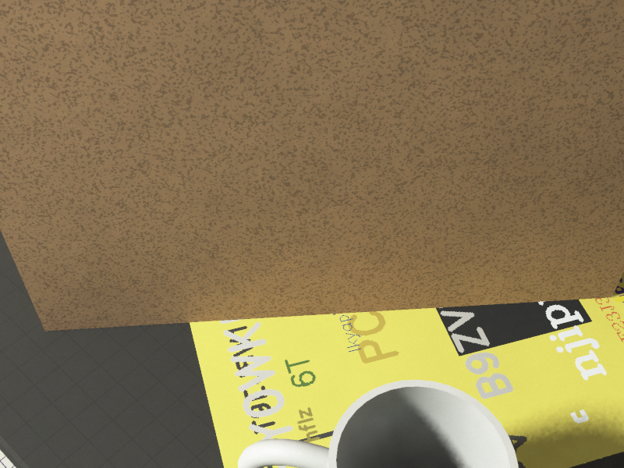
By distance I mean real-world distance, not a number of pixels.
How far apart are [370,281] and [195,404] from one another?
105 millimetres

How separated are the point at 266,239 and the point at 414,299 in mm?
93

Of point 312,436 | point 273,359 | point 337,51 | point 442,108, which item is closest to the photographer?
point 337,51

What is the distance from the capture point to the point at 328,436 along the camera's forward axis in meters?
0.377

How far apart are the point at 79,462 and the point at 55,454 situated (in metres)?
0.012

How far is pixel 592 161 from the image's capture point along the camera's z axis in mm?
351

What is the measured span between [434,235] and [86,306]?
176 mm

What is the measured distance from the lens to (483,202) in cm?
36.5

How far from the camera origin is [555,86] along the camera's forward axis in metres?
0.317

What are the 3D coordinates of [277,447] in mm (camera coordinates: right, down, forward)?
(-13, 80, 301)

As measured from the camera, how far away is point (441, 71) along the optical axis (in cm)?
30.7

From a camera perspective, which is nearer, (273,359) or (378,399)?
(378,399)

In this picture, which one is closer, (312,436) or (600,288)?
(312,436)

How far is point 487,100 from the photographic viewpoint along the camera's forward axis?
32.0 cm

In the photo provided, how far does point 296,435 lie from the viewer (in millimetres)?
377

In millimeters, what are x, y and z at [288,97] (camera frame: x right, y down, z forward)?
(-9, -53, 311)

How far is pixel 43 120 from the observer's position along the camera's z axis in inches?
12.23

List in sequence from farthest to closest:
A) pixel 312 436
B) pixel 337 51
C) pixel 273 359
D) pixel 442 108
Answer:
pixel 273 359, pixel 312 436, pixel 442 108, pixel 337 51

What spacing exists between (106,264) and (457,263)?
17.0 centimetres

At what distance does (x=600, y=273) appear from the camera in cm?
41.3

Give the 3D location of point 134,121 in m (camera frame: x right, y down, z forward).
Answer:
(-0.070, -0.044, 0.314)

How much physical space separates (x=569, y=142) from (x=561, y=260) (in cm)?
8.3
